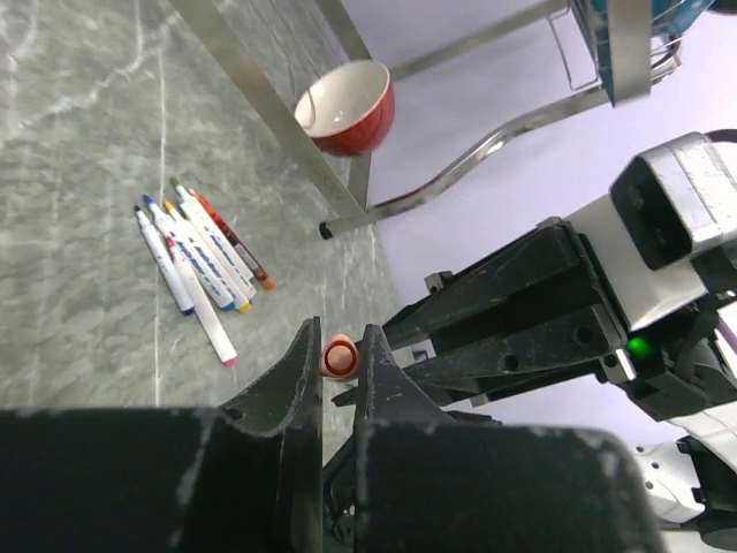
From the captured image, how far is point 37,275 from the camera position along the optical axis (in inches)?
10.00

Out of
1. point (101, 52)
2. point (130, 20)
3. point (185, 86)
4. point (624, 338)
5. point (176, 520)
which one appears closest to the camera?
point (176, 520)

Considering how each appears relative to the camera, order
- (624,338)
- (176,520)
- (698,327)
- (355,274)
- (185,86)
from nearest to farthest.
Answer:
(176,520)
(624,338)
(698,327)
(185,86)
(355,274)

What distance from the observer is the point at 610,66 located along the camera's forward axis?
39.0 centimetres

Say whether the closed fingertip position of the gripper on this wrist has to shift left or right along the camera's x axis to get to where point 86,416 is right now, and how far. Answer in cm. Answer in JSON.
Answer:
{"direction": "left", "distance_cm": 1.6}

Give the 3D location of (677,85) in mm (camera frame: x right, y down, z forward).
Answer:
(417, -260, 599)

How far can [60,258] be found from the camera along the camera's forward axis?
26.8cm

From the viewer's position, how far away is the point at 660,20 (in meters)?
0.389

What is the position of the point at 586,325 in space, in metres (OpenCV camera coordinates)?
(0.091, 0.019, 0.185)

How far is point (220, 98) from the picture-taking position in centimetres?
44.0

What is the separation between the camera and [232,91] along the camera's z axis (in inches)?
18.10

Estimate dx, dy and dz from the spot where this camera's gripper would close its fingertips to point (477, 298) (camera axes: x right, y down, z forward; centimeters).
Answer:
(5.6, -0.9, 5.5)

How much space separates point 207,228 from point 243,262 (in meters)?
0.046

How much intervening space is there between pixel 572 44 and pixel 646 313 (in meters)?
0.592

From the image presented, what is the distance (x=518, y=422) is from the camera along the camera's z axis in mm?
755

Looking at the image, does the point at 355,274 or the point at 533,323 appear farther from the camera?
the point at 355,274

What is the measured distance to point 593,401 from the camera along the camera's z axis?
0.706 meters

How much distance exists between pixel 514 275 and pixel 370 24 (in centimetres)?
67.9

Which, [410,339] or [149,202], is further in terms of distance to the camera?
[149,202]

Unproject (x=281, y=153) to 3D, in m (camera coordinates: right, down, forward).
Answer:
(-0.099, -0.145, 0.521)

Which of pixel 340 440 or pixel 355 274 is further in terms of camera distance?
pixel 355 274

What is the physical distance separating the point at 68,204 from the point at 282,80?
35.4cm

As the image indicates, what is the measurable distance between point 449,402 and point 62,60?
331 millimetres

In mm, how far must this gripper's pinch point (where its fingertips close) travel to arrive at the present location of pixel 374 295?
516

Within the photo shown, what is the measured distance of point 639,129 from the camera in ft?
2.044

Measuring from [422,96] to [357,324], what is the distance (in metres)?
0.391

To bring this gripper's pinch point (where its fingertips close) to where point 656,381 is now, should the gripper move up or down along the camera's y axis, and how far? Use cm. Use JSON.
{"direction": "down", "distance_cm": 4.5}
